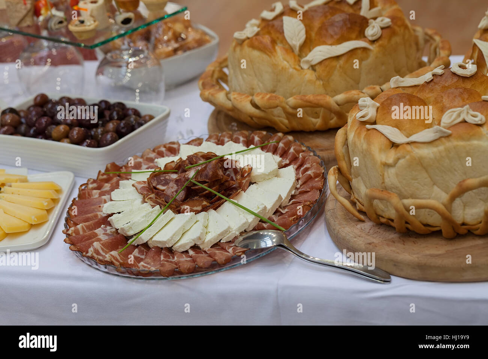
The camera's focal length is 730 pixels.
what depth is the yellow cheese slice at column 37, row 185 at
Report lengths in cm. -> About 105.0 cm
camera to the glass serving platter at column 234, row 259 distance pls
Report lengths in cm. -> About 88.2 cm
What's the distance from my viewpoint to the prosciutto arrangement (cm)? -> About 95.1 cm
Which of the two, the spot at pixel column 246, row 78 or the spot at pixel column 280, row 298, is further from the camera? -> The spot at pixel column 246, row 78
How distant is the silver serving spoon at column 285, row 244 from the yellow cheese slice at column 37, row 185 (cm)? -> About 38.8 cm
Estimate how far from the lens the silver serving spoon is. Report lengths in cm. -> About 88.9 cm
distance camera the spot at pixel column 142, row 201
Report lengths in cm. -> About 97.9 cm
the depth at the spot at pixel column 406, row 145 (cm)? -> About 83.9 cm
